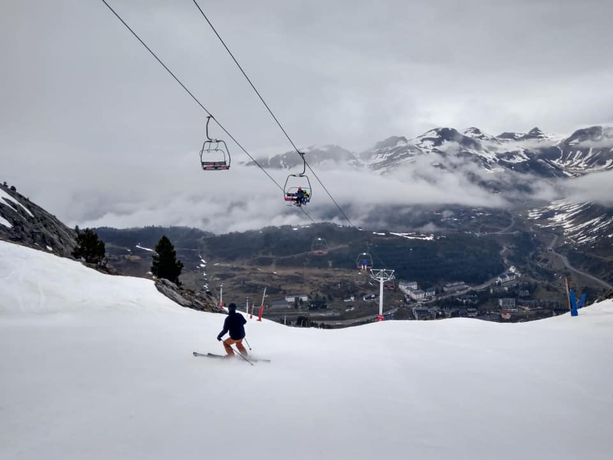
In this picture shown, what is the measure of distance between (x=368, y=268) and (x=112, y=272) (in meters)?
24.0

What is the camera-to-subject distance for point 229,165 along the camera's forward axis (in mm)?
20938

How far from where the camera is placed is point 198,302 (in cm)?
3503

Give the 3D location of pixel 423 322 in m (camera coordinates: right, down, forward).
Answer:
(6.99, 5.58, 25.77)

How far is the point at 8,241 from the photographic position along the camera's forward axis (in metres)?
24.7

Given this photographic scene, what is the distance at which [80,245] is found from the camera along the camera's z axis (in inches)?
1831

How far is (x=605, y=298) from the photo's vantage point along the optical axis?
2855 cm

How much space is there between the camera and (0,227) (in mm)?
38219

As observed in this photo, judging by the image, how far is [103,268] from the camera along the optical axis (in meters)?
33.4

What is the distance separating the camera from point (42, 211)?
67.1m

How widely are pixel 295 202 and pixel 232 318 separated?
15.8 metres

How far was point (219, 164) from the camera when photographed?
21.0 metres

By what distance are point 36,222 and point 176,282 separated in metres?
19.6

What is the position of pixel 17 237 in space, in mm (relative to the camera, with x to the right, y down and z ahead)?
(-26454, 672, 39312)

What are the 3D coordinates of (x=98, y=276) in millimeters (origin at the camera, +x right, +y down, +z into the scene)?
(-12457, 2775, 25734)

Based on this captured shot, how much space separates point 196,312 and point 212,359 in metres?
16.0
